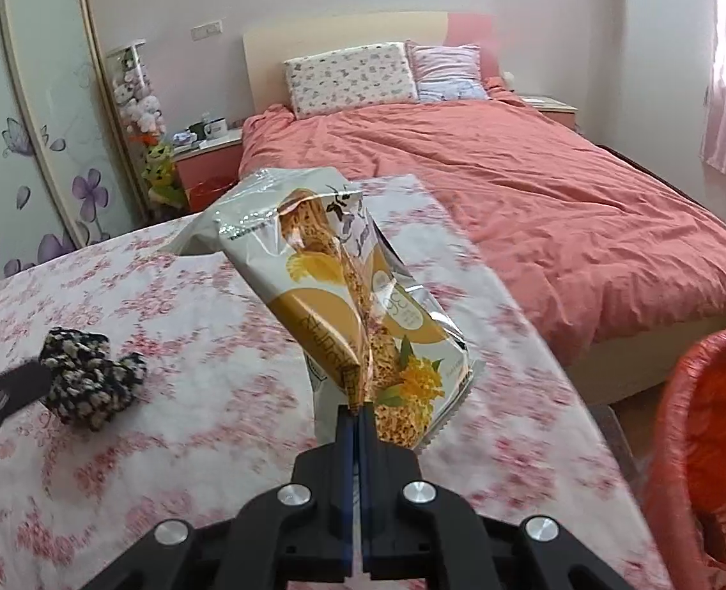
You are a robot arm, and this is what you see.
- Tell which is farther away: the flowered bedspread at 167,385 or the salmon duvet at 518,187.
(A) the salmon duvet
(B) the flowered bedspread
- A
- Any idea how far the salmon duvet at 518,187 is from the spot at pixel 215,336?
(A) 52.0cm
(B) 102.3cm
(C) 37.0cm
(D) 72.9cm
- B
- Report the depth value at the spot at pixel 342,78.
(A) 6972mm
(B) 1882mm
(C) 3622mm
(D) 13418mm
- B
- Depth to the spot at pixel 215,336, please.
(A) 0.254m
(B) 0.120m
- A
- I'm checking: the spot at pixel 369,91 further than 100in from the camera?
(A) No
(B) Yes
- A
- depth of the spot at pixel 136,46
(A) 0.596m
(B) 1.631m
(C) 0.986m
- B
